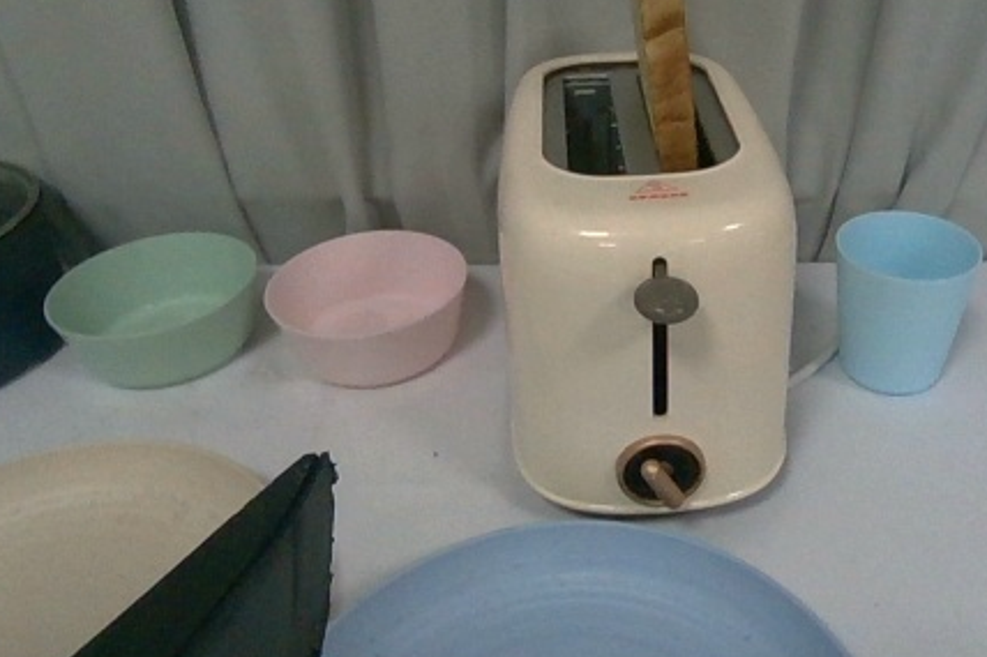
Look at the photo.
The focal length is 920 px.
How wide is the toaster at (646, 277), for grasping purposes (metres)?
0.120 metres.
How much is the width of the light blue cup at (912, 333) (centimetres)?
6.5 centimetres.
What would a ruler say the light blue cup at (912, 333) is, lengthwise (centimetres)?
10.0 centimetres.
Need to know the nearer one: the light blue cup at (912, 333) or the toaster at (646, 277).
The toaster.
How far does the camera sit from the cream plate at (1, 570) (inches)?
16.0 inches.
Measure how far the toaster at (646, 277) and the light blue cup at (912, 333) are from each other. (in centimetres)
19.2 centimetres.
